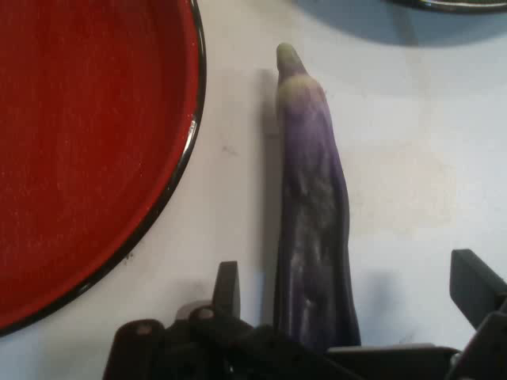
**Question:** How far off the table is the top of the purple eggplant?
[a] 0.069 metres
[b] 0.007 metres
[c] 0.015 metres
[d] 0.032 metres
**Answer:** d

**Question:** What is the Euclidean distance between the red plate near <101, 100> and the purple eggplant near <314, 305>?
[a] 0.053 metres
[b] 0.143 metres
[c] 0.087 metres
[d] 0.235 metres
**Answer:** b

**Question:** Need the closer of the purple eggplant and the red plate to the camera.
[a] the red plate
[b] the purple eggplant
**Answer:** b

